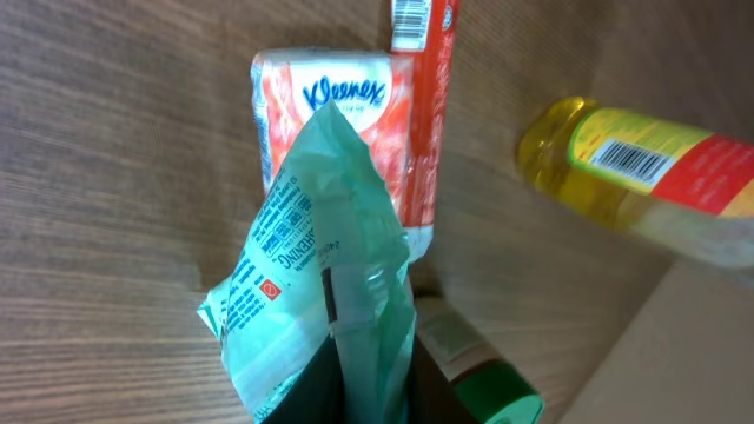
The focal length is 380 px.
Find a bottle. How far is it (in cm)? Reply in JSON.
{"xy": [645, 172], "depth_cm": 17.0}
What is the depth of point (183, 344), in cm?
17.4
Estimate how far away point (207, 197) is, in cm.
14.8
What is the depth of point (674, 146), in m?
0.168
